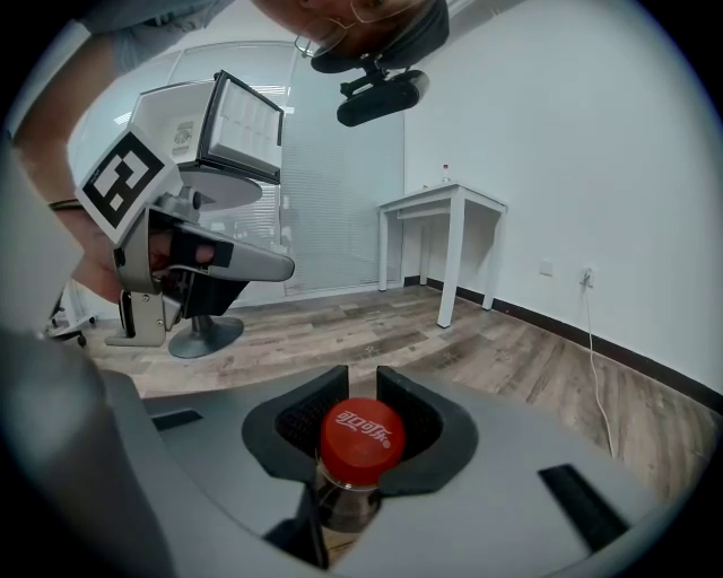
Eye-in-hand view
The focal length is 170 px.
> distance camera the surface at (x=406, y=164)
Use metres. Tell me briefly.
About 1.36 m from the camera.
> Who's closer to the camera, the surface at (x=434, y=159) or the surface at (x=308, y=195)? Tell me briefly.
The surface at (x=308, y=195), by the look of it.
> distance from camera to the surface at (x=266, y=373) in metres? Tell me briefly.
It's roughly 0.53 m from the lens.
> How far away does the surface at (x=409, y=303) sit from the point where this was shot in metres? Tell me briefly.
I'd estimate 1.23 m.
